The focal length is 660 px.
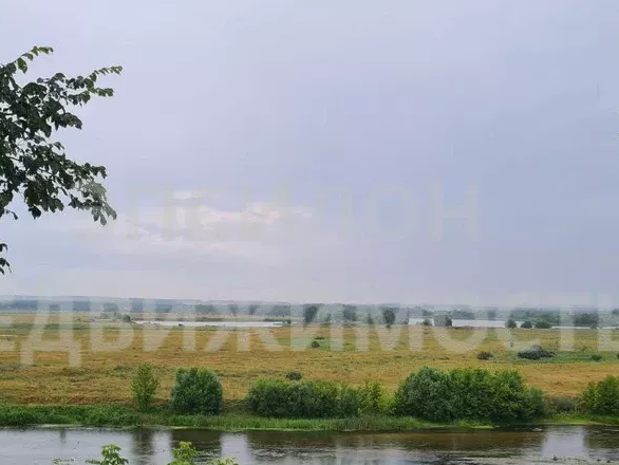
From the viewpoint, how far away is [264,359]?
192 feet

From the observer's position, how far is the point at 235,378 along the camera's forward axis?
45.1 m

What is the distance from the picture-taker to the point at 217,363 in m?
56.0

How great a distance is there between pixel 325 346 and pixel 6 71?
67315mm

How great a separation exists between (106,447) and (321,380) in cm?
3385

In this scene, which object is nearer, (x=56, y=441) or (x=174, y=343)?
(x=56, y=441)

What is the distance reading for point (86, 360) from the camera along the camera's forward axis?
5646 cm

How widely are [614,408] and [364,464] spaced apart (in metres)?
20.4

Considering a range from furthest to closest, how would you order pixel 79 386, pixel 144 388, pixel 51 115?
pixel 79 386
pixel 144 388
pixel 51 115

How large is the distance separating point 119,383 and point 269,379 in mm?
11407

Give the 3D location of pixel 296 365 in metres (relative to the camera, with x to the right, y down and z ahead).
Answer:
(-1.15, 11.03, 53.74)

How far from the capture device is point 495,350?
66741 millimetres

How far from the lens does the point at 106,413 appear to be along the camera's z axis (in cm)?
3549

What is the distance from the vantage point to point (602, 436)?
1277 inches

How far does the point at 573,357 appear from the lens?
204 ft

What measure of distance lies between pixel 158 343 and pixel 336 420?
40208mm

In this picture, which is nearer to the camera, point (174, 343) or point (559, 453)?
point (559, 453)

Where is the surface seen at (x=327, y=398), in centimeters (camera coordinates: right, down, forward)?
(100, 940, 3649)

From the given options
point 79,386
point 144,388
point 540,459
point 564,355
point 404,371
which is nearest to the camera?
point 540,459

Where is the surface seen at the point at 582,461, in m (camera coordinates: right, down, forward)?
(10.56, 8.92, 25.71)

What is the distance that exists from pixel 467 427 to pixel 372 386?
5.66 metres

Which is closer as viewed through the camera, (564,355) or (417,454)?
(417,454)

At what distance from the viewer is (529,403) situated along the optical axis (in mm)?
37334
